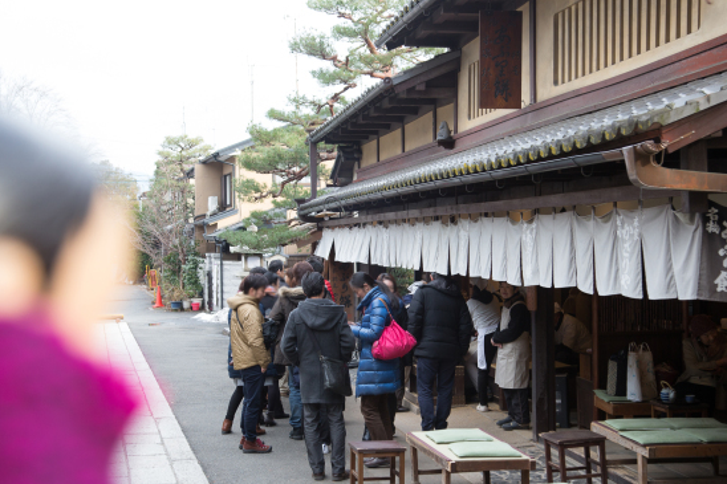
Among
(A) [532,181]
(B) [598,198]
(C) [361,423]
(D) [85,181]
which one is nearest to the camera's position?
(D) [85,181]

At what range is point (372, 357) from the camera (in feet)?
25.5

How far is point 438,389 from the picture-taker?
8550mm

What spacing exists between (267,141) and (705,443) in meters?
18.8

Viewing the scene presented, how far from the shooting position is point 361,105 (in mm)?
13605

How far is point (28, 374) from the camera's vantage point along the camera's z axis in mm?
706

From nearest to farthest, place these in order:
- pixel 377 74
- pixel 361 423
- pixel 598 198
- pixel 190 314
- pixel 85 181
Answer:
1. pixel 85 181
2. pixel 598 198
3. pixel 361 423
4. pixel 377 74
5. pixel 190 314

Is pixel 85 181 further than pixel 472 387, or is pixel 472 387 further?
pixel 472 387

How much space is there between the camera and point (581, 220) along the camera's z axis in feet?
20.2

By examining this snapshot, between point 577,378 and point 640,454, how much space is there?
3239 mm

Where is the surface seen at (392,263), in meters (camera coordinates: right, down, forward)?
(0.51, 0.38, 11.53)

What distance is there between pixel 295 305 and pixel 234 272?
911 inches

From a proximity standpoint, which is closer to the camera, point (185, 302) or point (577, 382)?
point (577, 382)

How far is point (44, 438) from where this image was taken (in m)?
0.71

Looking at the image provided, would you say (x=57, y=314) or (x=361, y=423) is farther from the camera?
(x=361, y=423)

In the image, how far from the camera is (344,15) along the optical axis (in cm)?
2368

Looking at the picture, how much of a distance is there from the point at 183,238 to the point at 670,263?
3344 cm

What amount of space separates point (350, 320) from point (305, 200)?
370 centimetres

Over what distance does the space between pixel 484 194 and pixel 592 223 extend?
2.58 meters

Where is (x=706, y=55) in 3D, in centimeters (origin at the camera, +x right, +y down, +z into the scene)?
(296, -162, 561)

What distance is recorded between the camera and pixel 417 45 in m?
11.9

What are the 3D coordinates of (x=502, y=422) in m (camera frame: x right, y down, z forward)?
(2.06, 2.68, 9.66)

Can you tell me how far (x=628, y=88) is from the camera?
6741 mm
